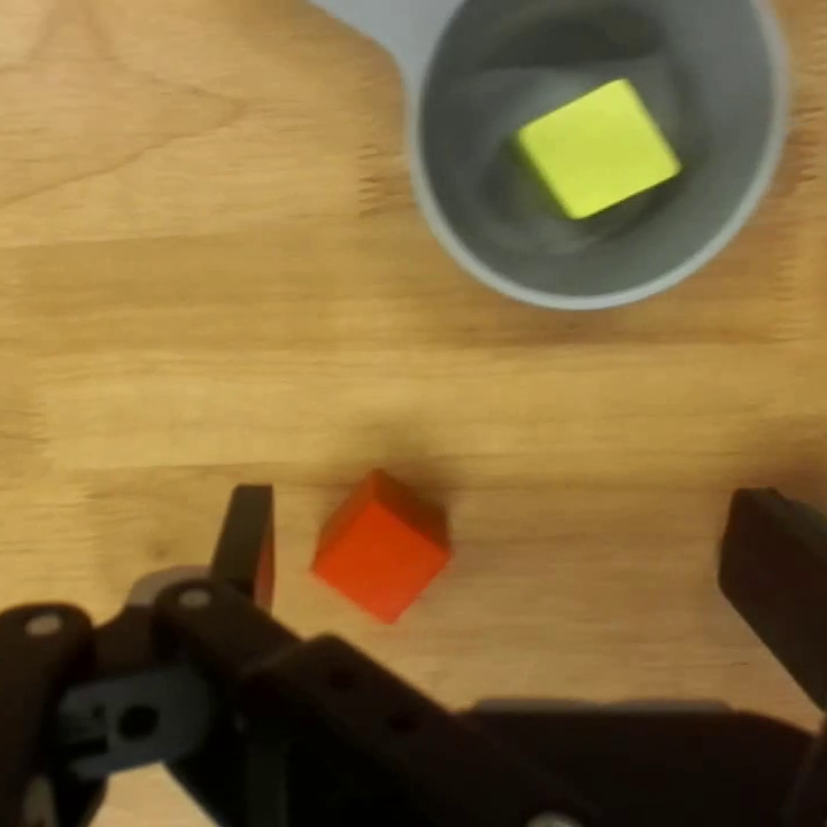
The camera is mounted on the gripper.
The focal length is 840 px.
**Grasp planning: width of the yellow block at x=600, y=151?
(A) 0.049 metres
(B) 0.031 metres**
(B) 0.031 metres

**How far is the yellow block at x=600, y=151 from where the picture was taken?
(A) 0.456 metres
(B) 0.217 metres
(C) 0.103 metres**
(B) 0.217 metres

